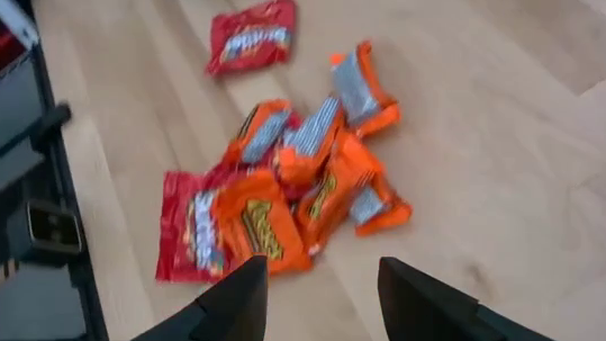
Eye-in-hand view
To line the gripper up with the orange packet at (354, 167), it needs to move 2.9 centimetres to the right.
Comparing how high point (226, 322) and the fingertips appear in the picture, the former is lower.
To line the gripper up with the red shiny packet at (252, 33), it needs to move 4.7 centimetres to the left.
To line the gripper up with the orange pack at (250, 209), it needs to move 4.1 centimetres to the left.
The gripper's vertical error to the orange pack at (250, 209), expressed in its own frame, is 3.8 centimetres down.
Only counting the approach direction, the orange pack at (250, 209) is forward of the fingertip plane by 14.4 centimetres.
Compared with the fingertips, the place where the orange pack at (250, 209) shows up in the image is higher.
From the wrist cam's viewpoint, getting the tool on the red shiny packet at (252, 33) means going up.
